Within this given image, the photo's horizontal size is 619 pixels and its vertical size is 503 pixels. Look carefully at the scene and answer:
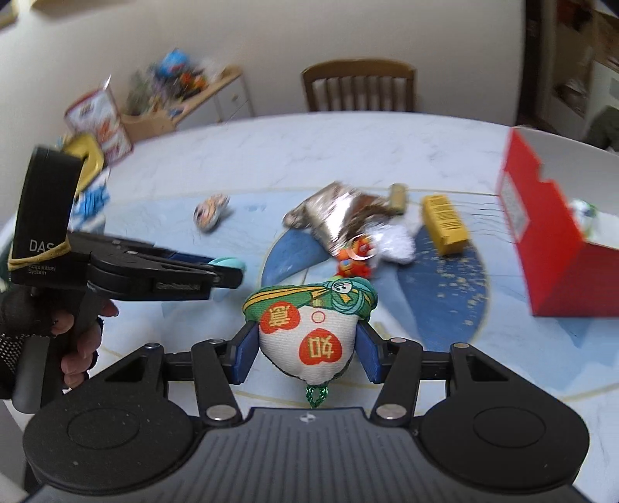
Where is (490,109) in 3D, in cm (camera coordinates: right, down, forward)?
(84.5, -68.7, 100.7)

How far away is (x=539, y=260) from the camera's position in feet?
0.720

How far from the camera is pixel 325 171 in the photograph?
434 millimetres

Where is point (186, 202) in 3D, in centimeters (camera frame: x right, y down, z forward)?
(-19.9, -9.2, 44.5)

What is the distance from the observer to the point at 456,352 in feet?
0.267

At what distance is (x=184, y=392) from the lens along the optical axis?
236 mm

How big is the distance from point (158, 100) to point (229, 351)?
3.830 ft

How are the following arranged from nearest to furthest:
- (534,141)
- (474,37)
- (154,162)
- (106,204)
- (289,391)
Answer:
1. (289,391)
2. (534,141)
3. (106,204)
4. (154,162)
5. (474,37)

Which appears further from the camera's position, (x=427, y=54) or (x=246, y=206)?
(x=427, y=54)

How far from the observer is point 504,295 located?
24.6 centimetres

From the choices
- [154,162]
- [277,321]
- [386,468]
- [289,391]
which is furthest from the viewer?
[154,162]

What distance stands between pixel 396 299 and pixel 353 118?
1.460 ft

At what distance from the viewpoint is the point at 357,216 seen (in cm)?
29.3

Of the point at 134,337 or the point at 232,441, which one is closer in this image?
the point at 232,441

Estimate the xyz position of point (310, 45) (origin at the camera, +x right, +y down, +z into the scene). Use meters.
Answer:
(0.016, -0.892, 0.974)

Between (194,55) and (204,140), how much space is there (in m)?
0.841

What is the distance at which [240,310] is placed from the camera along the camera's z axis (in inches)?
11.40

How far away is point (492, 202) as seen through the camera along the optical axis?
336mm

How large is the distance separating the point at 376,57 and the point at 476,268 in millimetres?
1103

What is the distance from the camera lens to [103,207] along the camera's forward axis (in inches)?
20.19

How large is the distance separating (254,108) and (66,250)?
1.339m

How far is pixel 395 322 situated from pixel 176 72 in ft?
4.152
